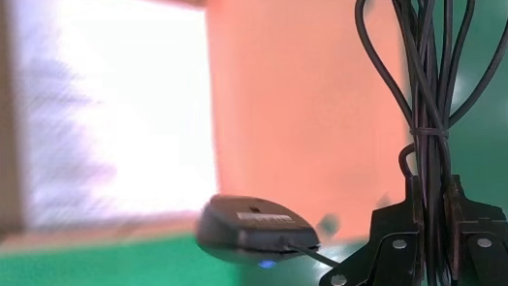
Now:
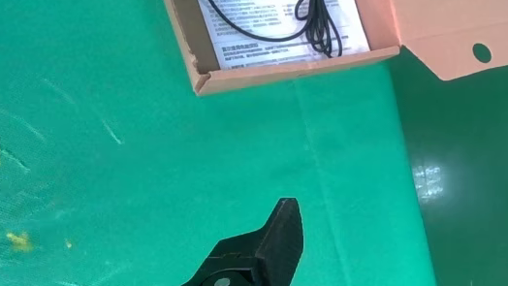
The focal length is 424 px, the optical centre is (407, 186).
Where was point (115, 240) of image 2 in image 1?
out of view
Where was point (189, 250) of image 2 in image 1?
out of view
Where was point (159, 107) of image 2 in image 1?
out of view
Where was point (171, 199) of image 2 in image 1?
out of view
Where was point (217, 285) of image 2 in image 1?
on the gripper
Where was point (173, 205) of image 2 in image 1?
out of view
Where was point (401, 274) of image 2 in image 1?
out of view
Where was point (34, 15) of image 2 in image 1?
out of view
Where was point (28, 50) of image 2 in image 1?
out of view
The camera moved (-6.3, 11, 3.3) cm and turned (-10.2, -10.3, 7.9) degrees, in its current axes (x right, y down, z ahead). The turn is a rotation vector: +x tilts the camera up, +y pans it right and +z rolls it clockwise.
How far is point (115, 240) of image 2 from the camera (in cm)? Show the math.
Same point in image 1: out of view, so can't triangulate
Estimated depth ≈ 31.2 cm
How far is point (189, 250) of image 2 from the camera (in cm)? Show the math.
Same point in image 1: out of view, so can't triangulate
Estimated depth ≈ 34.2 cm
